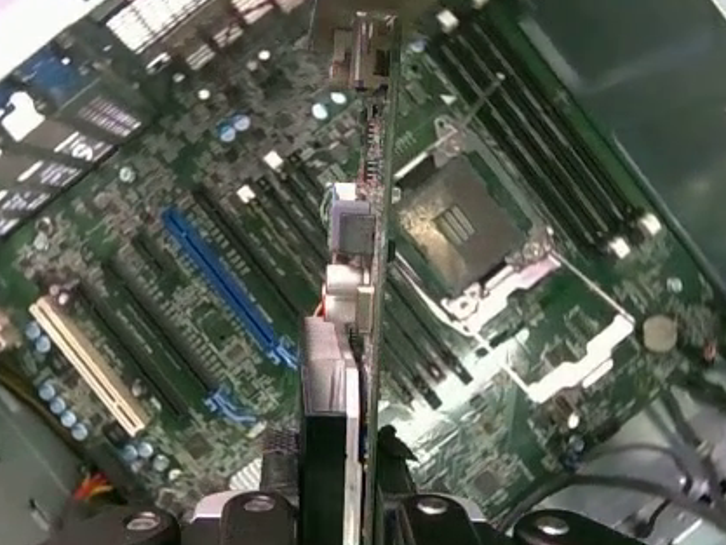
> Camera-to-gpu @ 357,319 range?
14.6 cm
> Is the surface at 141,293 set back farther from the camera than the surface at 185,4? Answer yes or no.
yes
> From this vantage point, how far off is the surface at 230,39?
33.7 cm
